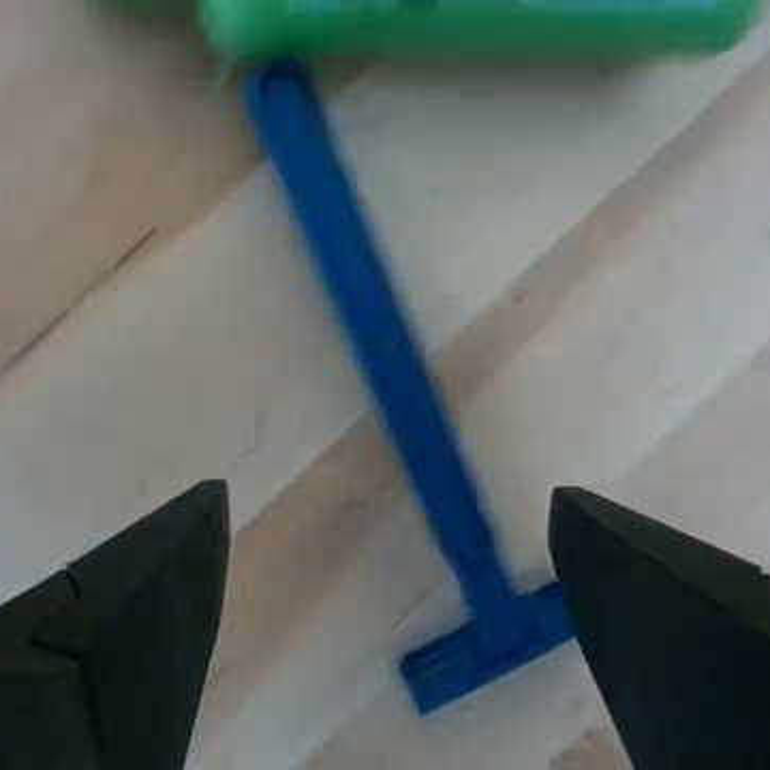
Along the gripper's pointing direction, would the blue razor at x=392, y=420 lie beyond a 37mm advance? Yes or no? no
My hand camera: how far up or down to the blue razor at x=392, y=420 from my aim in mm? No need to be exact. up by 9
